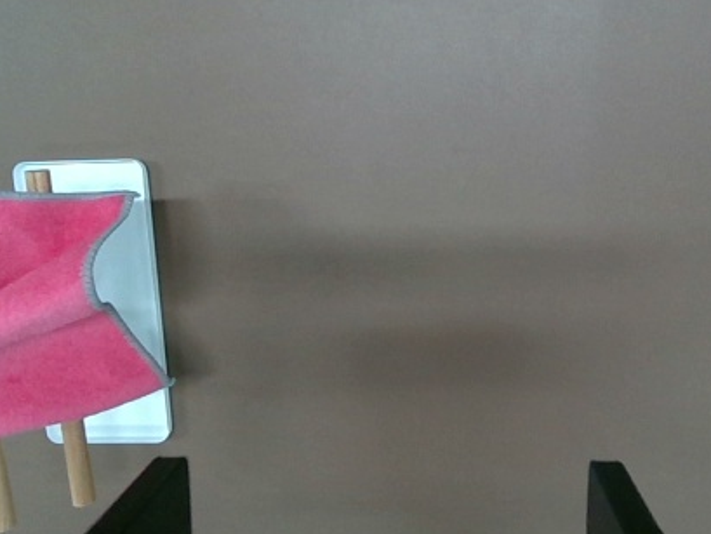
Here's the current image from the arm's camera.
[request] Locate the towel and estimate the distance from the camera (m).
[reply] column 19, row 310, 0.442 m
